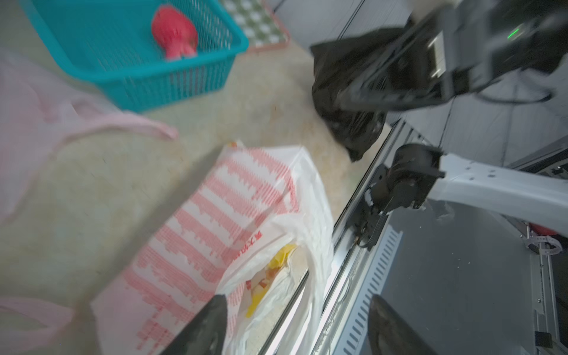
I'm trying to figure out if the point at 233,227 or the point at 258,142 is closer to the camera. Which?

The point at 233,227.

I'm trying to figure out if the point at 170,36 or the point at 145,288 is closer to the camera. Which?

The point at 145,288.

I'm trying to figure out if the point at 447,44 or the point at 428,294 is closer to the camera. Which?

The point at 447,44.

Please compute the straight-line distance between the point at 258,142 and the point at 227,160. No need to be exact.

14 cm.

